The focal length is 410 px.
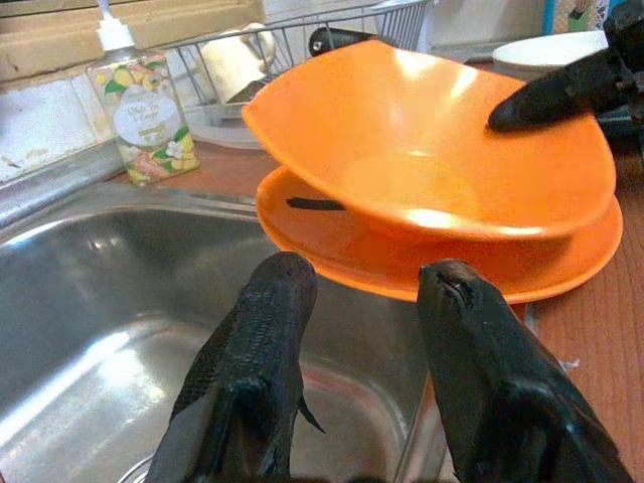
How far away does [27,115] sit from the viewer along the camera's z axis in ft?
1.35

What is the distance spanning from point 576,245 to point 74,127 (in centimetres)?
49.8

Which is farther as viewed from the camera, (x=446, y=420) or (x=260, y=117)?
(x=260, y=117)

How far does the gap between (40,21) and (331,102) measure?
0.37 m

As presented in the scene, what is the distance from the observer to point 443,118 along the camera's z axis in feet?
0.98

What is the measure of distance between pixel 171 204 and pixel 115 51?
0.16 metres

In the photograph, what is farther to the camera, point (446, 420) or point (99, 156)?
point (99, 156)

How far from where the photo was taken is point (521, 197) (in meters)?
0.24

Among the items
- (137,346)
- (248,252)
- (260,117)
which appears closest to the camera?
(260,117)

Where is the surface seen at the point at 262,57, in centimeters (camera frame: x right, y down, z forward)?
(-8.4, -23.9, 51.2)

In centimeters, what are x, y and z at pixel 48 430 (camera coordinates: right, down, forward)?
(-24.7, 16.4, 35.5)

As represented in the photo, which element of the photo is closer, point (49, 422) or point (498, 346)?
point (498, 346)

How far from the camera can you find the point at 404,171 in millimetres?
281

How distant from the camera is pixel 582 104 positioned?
0.23 meters

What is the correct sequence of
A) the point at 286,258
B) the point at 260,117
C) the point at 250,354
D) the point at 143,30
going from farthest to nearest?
the point at 143,30, the point at 260,117, the point at 286,258, the point at 250,354

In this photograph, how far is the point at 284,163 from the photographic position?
6.93 inches

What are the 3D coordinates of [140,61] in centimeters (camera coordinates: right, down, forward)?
(-17.7, -17.3, 37.6)

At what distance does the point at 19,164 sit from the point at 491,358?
0.50m

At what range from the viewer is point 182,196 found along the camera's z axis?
1.224 ft

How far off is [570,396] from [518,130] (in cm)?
24.1

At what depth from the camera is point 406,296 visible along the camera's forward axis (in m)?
0.17

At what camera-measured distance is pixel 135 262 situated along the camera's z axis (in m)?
0.39

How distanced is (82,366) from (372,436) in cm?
28.9
